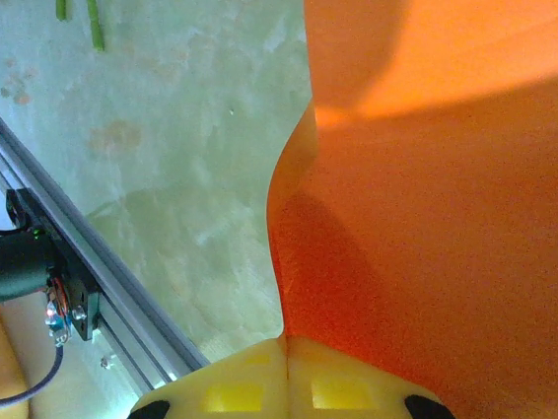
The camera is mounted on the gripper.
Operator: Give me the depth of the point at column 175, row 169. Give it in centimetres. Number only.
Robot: 21.6
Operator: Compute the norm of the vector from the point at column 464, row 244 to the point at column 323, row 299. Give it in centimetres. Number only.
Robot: 5.5
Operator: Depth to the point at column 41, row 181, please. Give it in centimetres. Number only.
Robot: 41.0
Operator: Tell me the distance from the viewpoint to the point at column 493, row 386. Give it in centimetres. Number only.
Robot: 11.1
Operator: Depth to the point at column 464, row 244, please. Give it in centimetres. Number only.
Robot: 11.1
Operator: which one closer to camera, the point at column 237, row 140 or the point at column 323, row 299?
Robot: point at column 323, row 299
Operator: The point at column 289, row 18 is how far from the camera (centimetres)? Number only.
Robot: 14.3
